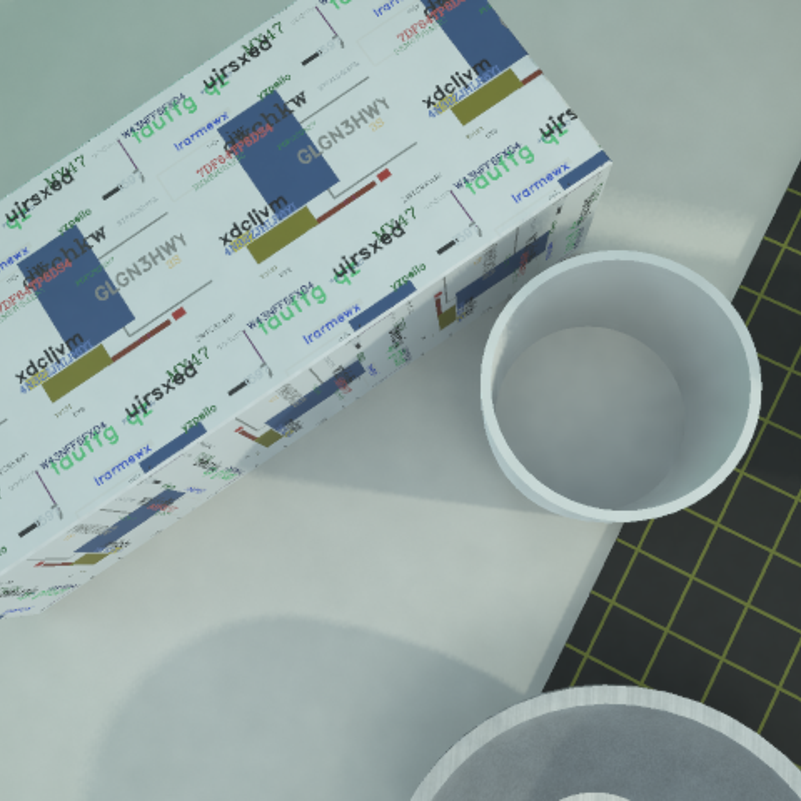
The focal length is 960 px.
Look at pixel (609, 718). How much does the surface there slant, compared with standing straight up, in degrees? 33°
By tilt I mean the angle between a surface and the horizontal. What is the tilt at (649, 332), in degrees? 86°
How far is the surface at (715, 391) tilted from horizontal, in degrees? 88°
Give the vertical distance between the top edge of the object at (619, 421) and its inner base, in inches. 2.5 in
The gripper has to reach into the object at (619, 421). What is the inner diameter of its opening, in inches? 2.5 in
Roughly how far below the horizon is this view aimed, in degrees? 80°
